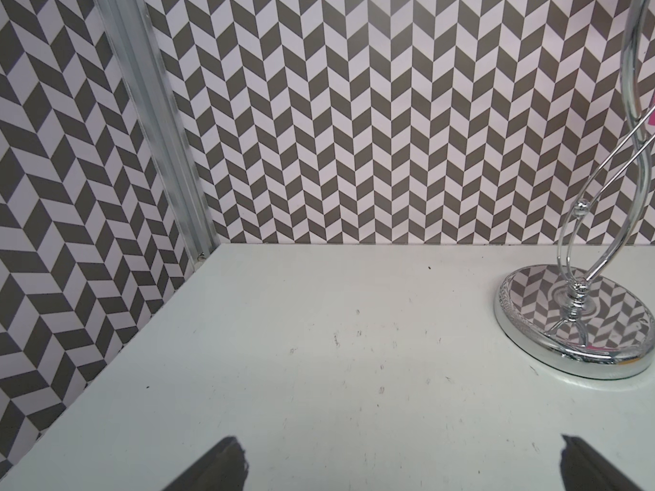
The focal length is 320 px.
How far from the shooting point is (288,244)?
47.9 centimetres

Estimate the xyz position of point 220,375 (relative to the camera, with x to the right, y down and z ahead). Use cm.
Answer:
(-8.9, 10.7, 29.7)

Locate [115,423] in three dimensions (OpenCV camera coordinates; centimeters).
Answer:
(-16.0, 13.0, 27.5)

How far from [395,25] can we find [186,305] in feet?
1.238

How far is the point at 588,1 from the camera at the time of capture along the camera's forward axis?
1.045 feet

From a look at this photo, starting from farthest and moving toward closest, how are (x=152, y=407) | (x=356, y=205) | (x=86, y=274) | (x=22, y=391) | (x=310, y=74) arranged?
(x=356, y=205)
(x=310, y=74)
(x=86, y=274)
(x=22, y=391)
(x=152, y=407)

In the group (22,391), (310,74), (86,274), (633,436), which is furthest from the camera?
(310,74)

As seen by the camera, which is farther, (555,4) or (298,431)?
(555,4)

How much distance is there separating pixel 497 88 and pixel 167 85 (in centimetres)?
40.4

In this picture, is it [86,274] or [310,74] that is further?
[310,74]

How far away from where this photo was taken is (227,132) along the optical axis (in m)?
0.453

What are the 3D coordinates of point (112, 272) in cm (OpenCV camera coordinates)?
(-22.6, 2.9, 39.0)

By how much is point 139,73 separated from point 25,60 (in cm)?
10.9

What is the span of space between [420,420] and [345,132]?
1.077 ft

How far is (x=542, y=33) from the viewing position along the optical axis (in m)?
0.341

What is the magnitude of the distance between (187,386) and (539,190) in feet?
1.544

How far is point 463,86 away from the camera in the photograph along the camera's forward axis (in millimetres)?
382

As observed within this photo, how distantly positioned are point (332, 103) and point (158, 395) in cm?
34.2

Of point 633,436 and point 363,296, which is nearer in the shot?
point 633,436

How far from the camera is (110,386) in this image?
1.009ft

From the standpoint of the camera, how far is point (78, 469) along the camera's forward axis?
0.250 metres

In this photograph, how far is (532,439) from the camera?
20.5 cm

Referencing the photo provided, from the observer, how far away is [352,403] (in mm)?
252
